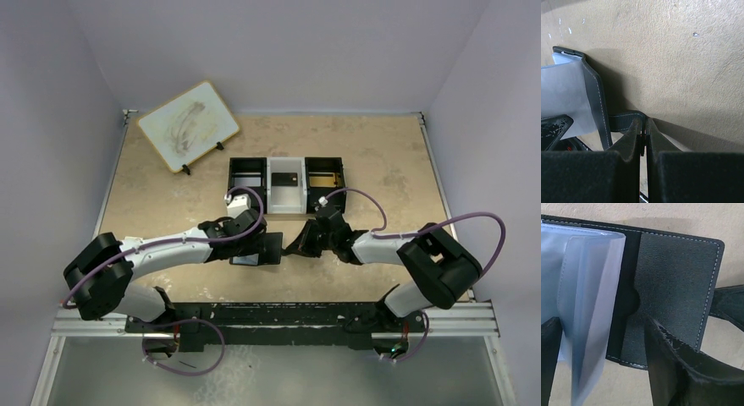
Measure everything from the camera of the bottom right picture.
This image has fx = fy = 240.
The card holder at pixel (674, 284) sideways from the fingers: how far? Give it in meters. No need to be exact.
0.05 m right
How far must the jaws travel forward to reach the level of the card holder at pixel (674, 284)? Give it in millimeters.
25 mm
